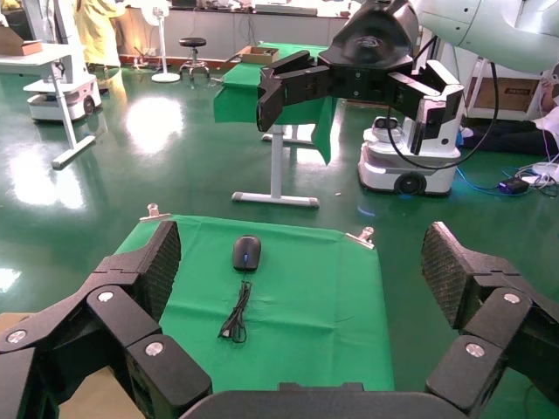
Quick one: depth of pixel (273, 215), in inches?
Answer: 88.7
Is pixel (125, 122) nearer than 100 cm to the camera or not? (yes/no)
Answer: No.
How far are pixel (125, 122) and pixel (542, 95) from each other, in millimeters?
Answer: 3600
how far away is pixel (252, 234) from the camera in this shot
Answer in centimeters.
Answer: 91.1
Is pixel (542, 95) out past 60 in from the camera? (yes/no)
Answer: Yes.
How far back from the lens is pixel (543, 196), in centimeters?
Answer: 249.0
